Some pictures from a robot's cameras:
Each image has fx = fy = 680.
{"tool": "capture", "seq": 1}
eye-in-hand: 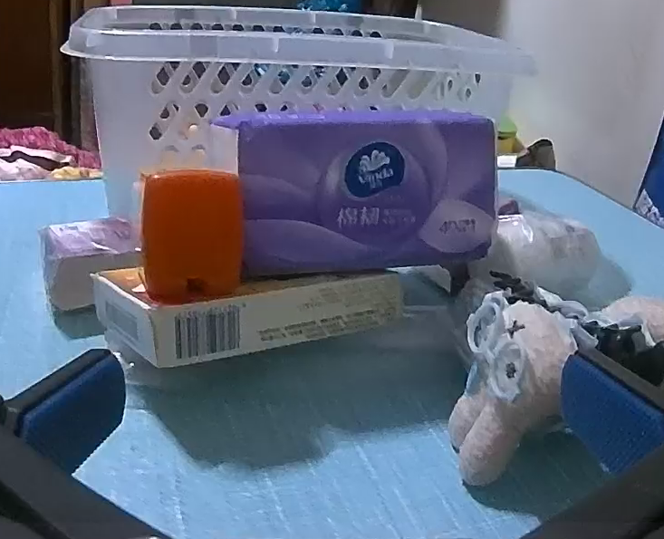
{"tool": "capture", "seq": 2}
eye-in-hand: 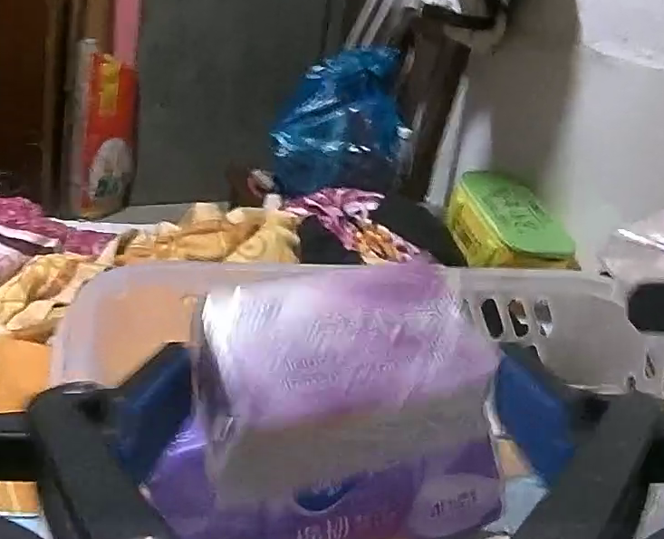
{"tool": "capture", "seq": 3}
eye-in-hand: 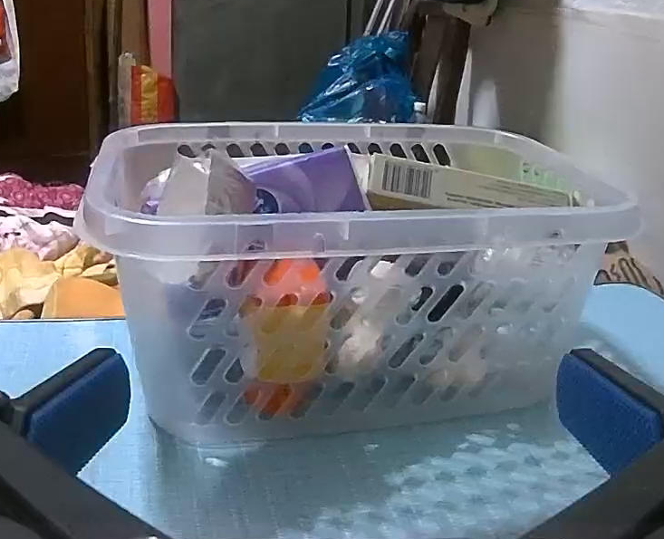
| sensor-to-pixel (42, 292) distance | 37.4 inches |
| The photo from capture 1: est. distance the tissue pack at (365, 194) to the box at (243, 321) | 2.9 inches |
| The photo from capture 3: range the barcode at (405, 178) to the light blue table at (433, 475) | 6.3 inches |
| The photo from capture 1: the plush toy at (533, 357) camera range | 8.5 inches |
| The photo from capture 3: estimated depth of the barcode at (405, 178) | 14.6 inches |
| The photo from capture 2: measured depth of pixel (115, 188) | 97.1 inches |
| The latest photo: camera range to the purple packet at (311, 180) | 14.2 inches |
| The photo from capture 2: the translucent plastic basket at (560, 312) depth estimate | 13.4 inches |
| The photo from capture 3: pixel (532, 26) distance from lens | 55.1 inches |
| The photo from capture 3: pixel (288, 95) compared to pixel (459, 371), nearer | Pixel (459, 371) |
